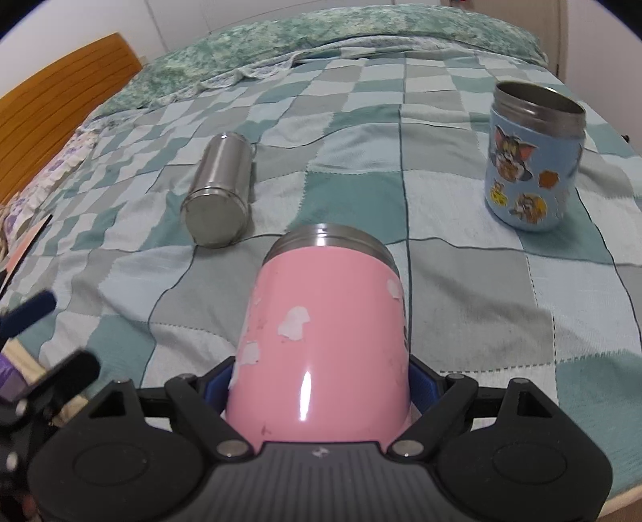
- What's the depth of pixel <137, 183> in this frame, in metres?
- About 0.433 metres.
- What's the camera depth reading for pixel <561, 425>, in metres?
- About 0.050 metres.
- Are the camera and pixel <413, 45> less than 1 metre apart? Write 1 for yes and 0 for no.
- 1
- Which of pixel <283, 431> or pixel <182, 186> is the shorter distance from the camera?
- Pixel <283, 431>.
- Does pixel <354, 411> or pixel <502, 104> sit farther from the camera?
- Pixel <502, 104>.
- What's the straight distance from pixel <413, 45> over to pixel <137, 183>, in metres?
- About 0.754 metres.
